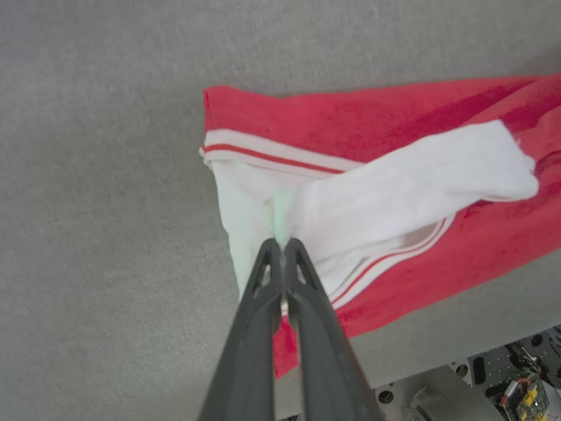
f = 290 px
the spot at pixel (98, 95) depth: 0.19 m.
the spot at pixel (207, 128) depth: 0.18 m.
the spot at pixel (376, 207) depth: 0.19 m.
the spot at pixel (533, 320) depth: 0.25 m.
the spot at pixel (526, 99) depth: 0.20 m.
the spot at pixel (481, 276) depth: 0.23 m.
